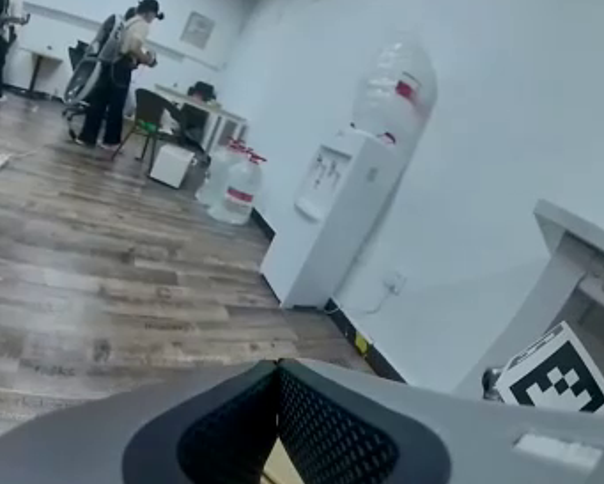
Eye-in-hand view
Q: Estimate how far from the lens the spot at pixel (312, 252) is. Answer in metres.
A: 1.2
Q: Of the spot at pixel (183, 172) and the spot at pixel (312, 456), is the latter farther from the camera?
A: no
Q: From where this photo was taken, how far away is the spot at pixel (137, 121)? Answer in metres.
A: 1.9
